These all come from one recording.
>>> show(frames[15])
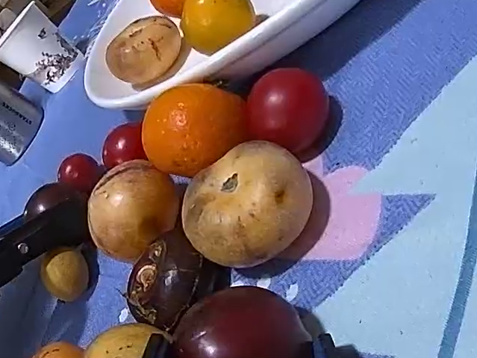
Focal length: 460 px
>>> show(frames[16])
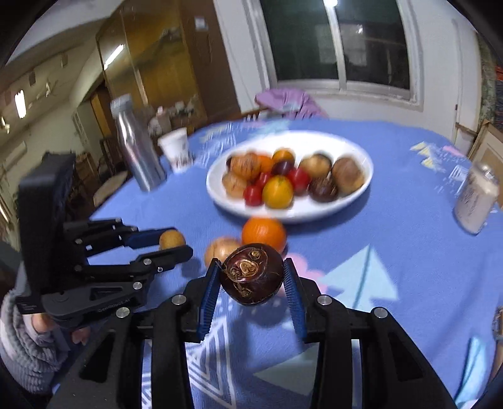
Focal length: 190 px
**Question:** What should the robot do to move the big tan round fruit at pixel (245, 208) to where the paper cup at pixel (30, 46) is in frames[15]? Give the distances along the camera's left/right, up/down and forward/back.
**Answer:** 0.208 meters left, 0.172 meters up, 0.246 meters forward

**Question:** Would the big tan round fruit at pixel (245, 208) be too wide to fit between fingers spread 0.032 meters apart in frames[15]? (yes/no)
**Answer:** yes

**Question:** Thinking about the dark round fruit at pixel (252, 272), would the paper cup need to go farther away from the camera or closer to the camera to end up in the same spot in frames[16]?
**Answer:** closer

